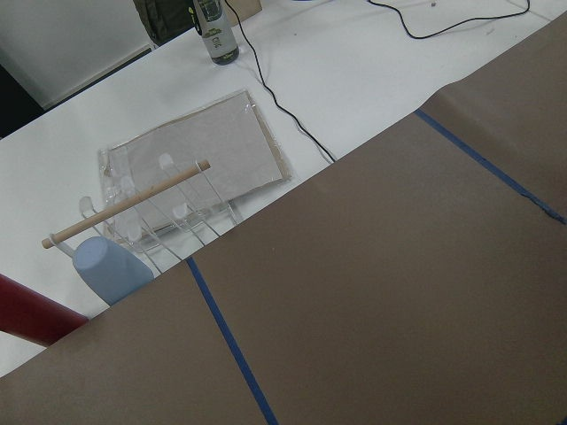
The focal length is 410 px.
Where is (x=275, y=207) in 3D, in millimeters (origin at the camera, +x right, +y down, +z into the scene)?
(-13, -11, 591)

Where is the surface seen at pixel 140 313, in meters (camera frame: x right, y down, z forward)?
(-0.192, 0.132, 0.551)

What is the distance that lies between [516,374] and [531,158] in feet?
0.914

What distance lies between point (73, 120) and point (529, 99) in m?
0.951

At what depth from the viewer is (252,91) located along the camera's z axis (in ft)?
2.933

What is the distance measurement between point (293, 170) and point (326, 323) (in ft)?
1.114

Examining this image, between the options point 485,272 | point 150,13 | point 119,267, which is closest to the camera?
point 485,272

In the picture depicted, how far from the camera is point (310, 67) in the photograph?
2.922 ft

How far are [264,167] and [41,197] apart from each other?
496 mm

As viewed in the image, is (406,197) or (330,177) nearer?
(406,197)

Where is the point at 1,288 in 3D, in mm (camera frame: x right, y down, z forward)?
(-366, 95, 531)

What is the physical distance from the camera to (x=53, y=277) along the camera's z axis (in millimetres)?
752

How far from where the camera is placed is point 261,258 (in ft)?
1.812

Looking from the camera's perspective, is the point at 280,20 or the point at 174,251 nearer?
the point at 174,251

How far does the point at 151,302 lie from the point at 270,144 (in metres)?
0.378

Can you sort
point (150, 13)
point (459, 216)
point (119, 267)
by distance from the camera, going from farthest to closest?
1. point (150, 13)
2. point (119, 267)
3. point (459, 216)

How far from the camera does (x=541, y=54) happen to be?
0.621 m

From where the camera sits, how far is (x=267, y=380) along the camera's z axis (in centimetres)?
46.8

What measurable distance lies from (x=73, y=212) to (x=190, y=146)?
27.1 centimetres

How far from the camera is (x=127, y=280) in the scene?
1.907 ft

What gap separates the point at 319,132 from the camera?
2.582 feet

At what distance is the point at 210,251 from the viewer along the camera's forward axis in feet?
1.894

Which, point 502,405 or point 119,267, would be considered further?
point 119,267
